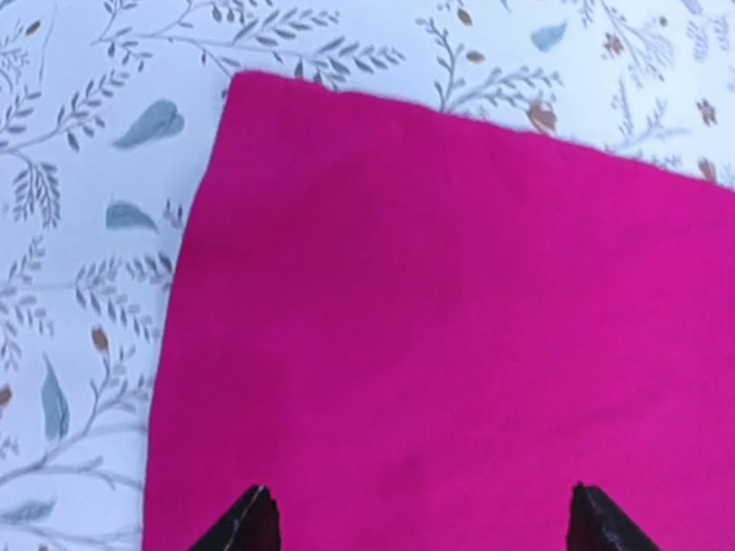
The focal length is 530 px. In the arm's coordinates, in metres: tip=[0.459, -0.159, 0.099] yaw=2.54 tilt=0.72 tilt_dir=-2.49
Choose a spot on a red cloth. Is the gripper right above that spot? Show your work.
Red cloth: pixel (442, 320)
Spot straight below the gripper: (357, 443)
Gap right in the picture: about 0.034 m
Gap up in the picture: about 0.046 m
Picture right, in the arm's axes = (cos(yaw), sin(yaw)) = (cos(2.54), sin(2.54)) = (-0.824, 0.566)
Picture up, in the arm's axes = (-sin(yaw), cos(yaw)) = (-0.566, -0.824)
Move = gap right * picture right + gap up * picture up = 0.034 * (-0.824, 0.566) + 0.046 * (-0.566, -0.824) = (-0.054, -0.019) m
Target = tip + move = (0.459, -0.159) + (-0.054, -0.019) = (0.405, -0.178) m
Length of the move = sqrt((-0.054)^2 + (-0.019)^2) = 0.057 m
Lined up (within 0.02 m)? 0.057 >= 0.02, so no
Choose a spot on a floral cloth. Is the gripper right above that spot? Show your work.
Floral cloth: pixel (102, 8)
Spot straight below the gripper: (357, 443)
Gap right in the picture: about -0.125 m
Gap up in the picture: about 0.181 m
Picture right, in the arm's axes = (cos(yaw), sin(yaw)) = (cos(2.54), sin(2.54)) = (-0.824, 0.566)
Picture up, in the arm's axes = (-sin(yaw), cos(yaw)) = (-0.566, -0.824)
Move = gap right * picture right + gap up * picture up = -0.125 * (-0.824, 0.566) + 0.181 * (-0.566, -0.824) = (0.001, -0.220) m
Target = tip + move = (0.459, -0.159) + (0.001, -0.220) = (0.460, -0.379) m
Length of the move = sqrt(0.001^2 + (-0.220)^2) = 0.220 m
Lined up (within 0.02 m)? 0.220 >= 0.02, so no
